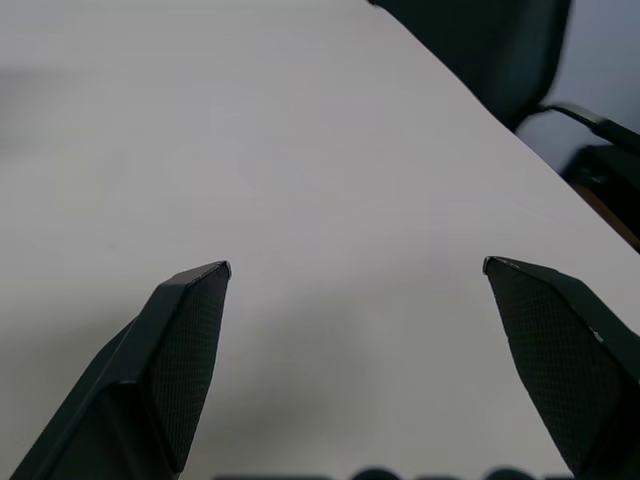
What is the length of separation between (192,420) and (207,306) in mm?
23

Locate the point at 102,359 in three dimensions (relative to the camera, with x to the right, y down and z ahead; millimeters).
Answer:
(-34, 19, 63)

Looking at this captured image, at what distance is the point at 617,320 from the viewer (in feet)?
0.219

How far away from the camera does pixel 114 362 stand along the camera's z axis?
6.1 cm

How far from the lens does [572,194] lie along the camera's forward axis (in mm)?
285

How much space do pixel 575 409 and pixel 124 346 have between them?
0.256 feet

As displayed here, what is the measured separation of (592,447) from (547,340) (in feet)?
0.062

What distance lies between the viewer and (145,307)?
72mm

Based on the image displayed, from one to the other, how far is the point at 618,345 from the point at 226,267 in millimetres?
83

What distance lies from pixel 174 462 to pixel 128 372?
2.2 centimetres

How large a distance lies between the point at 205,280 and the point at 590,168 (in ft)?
3.151

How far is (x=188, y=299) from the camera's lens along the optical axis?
75 mm

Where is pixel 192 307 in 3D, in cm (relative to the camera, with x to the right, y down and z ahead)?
(-2.4, 1.3, 7.7)

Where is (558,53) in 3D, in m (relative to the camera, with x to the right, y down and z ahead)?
(0.501, -0.383, 0.801)

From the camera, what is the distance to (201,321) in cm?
8.2

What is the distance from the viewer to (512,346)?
0.303 ft

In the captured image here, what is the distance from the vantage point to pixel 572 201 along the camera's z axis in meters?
0.278

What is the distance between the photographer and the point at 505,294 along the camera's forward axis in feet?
0.310
